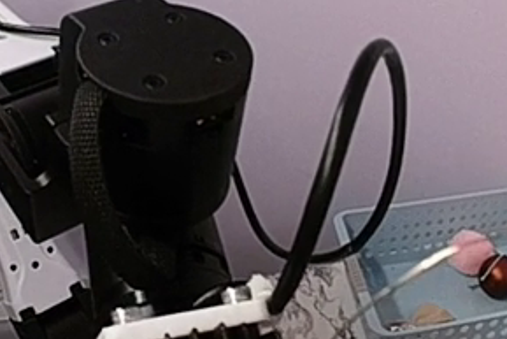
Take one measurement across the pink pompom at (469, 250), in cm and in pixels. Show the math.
Actual size ≈ 4.9 cm
Edges: (455, 268), (482, 235)
Size in the image = √((482 - 455)² + (268 - 235)²) = 43 px
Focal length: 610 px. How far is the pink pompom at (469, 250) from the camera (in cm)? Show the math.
Depth = focal length · actual size / size in the image = 610 · 4.9 / 43 = 69.5 cm
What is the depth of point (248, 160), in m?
0.712
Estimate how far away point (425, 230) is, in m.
0.694
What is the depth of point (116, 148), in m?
0.186
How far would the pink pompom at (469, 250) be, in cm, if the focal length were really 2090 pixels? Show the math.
Depth = focal length · actual size / size in the image = 2090 · 4.9 / 43 = 238.2 cm
